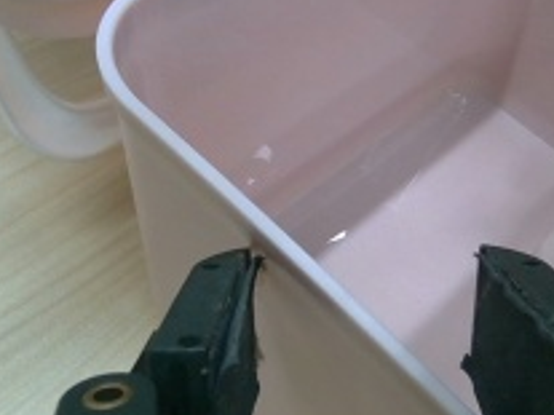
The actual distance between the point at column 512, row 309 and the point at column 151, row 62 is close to 85 millimetres.
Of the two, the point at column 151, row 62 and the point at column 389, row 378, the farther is the point at column 151, row 62.
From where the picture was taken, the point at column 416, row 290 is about 232 millimetres away.
